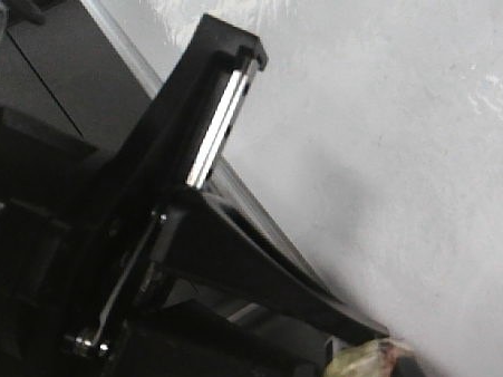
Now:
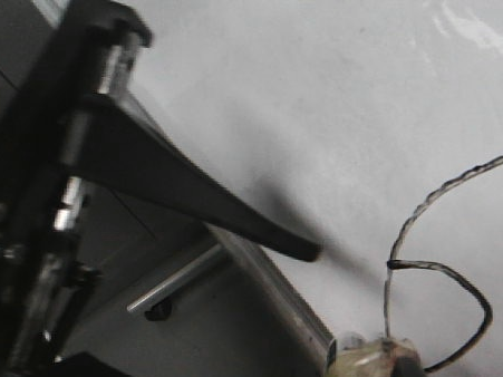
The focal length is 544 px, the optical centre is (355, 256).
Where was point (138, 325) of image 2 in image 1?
out of view
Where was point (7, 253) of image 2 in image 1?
moved
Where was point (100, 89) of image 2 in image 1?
moved
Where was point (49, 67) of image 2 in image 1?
moved
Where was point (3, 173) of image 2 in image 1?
moved
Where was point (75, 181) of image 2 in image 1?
moved
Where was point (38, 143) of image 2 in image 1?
moved
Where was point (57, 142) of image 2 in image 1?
moved
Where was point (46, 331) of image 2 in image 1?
moved
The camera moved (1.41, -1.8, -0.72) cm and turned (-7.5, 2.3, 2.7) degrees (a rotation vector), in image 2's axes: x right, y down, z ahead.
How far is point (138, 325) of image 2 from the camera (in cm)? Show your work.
Same point in image 1: out of view, so can't triangulate
Depth by eye ≈ 141.0 cm
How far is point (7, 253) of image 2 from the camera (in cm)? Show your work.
Same point in image 1: it moved, so can't triangulate
Depth by eye ≈ 15.7 cm
